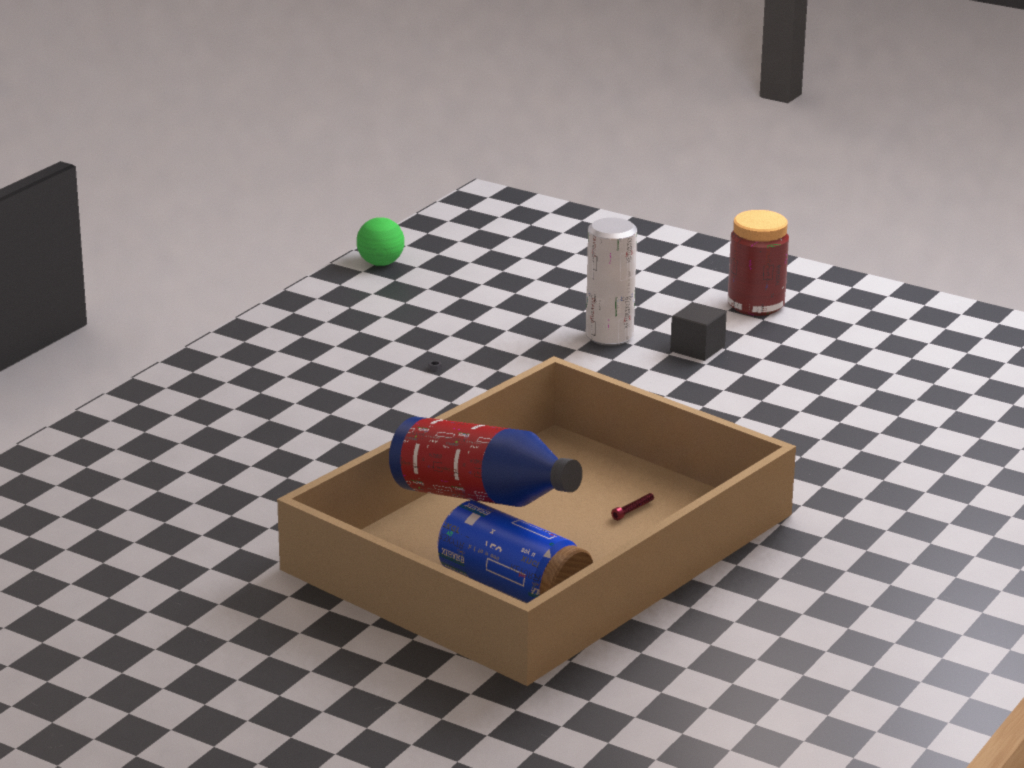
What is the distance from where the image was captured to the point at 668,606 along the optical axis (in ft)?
7.67

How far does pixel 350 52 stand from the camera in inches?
219.40

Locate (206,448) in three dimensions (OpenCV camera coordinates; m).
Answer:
(-0.310, 0.065, 2.604)

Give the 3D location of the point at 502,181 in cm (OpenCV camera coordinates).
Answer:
(-1.8, -38.7, 491.1)

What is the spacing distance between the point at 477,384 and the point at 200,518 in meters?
0.40

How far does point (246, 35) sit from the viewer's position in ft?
18.60

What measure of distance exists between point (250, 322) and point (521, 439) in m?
0.64

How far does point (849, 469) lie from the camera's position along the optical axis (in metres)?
2.58

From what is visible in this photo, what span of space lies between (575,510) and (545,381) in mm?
180

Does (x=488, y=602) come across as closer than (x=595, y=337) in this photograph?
Yes

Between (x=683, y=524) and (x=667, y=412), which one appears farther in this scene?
(x=667, y=412)

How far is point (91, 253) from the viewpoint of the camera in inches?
180.59

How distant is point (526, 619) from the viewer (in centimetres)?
218.8

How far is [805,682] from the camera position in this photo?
87.62 inches

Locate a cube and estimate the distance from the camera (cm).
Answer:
(698, 331), 278.3 cm

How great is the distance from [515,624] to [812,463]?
50.5cm

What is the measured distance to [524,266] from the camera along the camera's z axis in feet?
9.91

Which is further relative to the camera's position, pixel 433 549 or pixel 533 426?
pixel 533 426

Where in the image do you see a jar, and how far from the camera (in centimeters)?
(507,551), 230.4 centimeters
